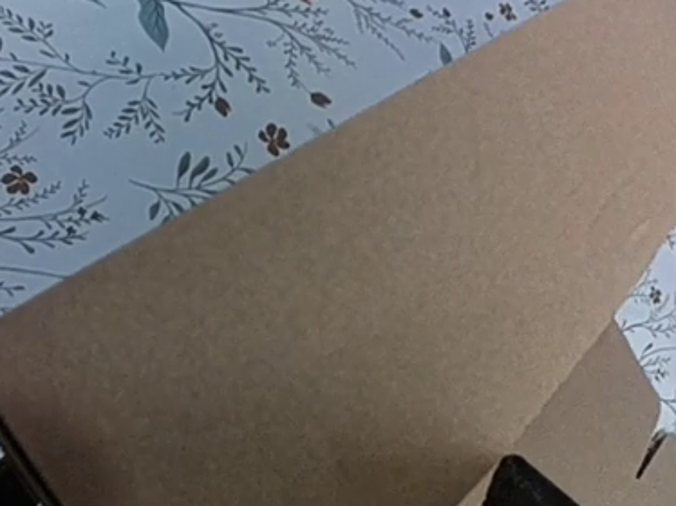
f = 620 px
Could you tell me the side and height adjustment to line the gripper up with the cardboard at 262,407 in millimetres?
0 millimetres to the right; 20 millimetres up.
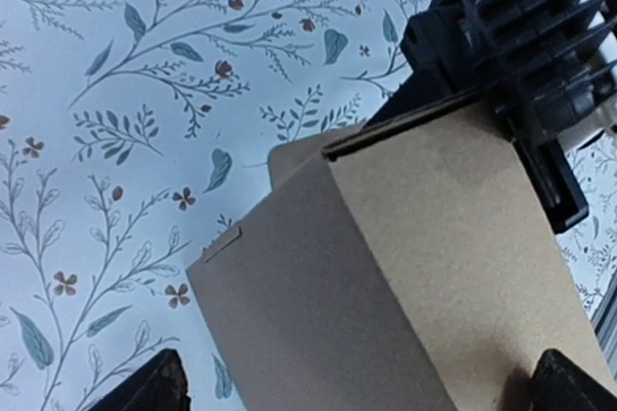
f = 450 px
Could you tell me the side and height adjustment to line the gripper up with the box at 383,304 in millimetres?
5 millimetres to the right; 19 millimetres up.
